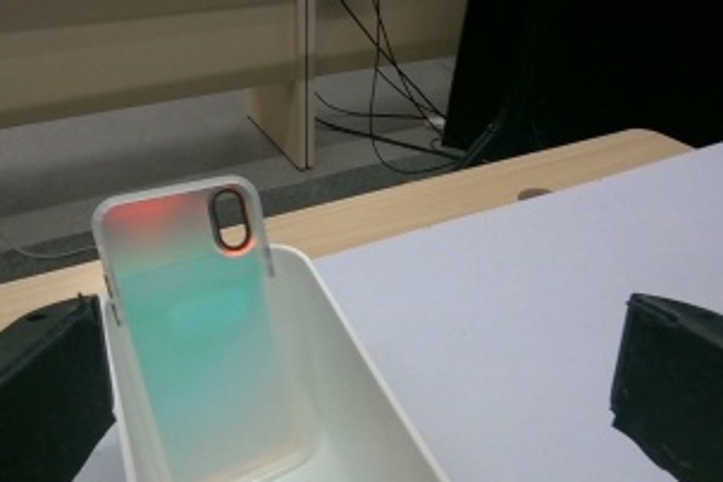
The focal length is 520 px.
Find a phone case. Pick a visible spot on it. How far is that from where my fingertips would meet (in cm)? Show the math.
Where the fingertips would meet: at (363, 309), depth ≈ 11.4 cm
Phone case: at (187, 275), depth ≈ 24.0 cm
Forward = object depth − fingertip depth = 24.0 − 11.4 = 12.6 cm
Right of the fingertips ≈ -7.1 cm
Down from the fingertips ≈ -0.7 cm
Total distance = √(forward² + right² + down²) = √(12.6² + (-7.1)² + (-0.7)²) = 14.5 cm
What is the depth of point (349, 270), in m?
0.398
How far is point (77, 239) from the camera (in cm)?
155.4
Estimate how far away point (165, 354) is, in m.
0.246
